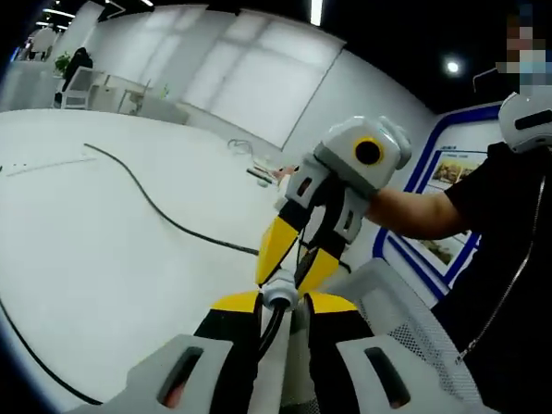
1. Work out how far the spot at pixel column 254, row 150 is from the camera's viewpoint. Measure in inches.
96.9 in
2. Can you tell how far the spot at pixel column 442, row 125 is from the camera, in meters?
1.661 m
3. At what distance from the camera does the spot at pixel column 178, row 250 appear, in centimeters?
29.0 cm
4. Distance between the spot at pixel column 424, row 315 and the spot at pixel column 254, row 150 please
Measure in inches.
98.6 in
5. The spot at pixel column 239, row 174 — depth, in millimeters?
966 mm
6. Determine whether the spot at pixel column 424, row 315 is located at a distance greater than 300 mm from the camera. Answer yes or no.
No
